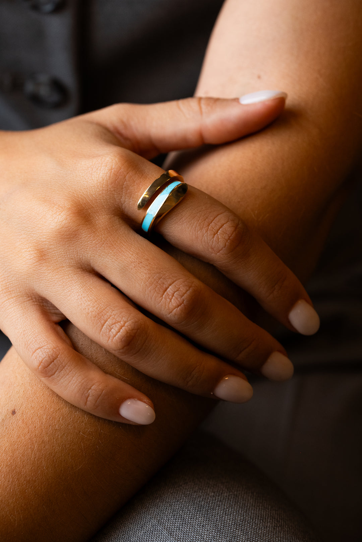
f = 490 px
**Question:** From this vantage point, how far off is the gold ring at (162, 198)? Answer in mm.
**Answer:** 139 millimeters.

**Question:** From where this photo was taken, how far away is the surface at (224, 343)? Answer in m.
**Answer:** 0.144 meters.

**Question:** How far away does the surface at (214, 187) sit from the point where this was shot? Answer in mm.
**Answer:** 160 millimeters.

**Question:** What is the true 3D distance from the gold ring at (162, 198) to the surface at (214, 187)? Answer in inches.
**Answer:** 1.1 inches.

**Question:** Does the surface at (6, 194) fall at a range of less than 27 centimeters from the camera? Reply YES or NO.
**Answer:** YES.

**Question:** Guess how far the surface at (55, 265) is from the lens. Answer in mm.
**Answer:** 142 millimeters.

